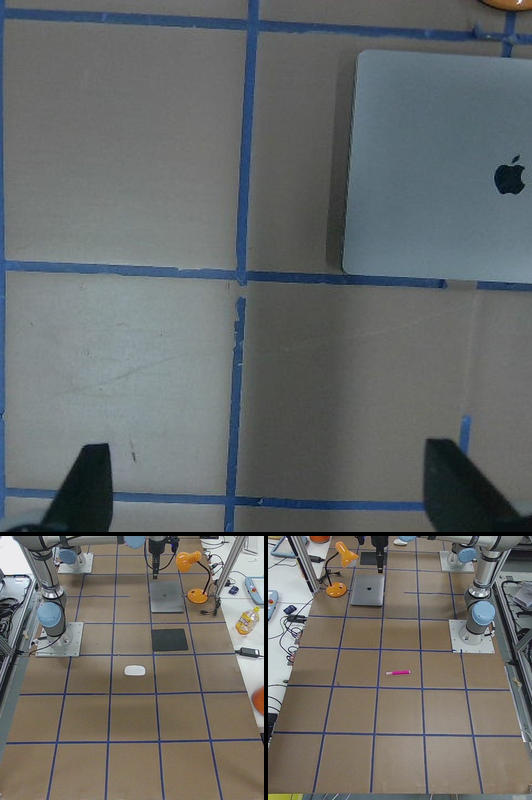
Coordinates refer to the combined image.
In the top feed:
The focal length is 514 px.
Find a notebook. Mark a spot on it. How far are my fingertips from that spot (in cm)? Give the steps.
Where the fingertips would meet: at (264, 452), depth ~ 16.0 cm
Notebook: at (461, 167), depth ~ 49.9 cm
Ahead = object depth - fingertip depth = 49.9 - 16.0 = 33.9 cm
Right of the fingertips ~ 21.8 cm
Down from the fingertips ~ -15.5 cm
Total distance = sqrt(ahead**2 + right**2 + down**2) = sqrt(33.9**2 + 21.8**2 + (-15.5)**2) = 43.2 cm
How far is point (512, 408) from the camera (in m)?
0.54
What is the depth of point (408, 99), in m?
0.49
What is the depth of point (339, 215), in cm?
51.4
